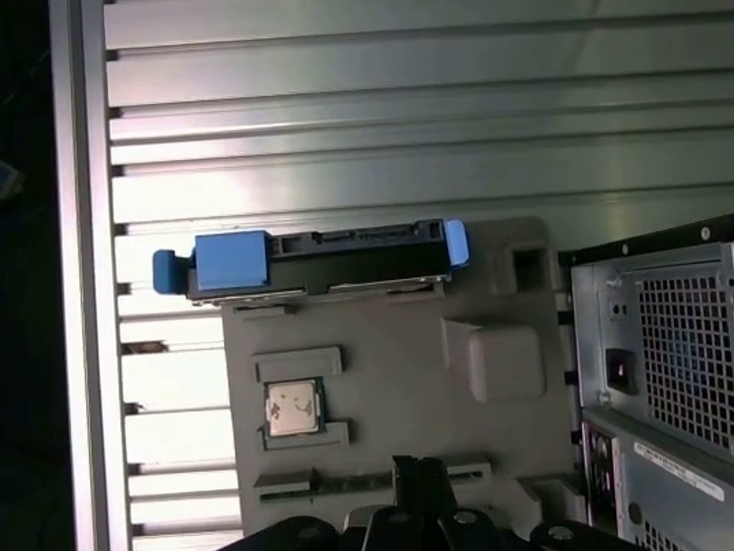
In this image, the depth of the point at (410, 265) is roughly 20.2 cm.
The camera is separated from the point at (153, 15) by 36.9 cm.
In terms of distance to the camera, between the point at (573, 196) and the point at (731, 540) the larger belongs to the point at (573, 196).
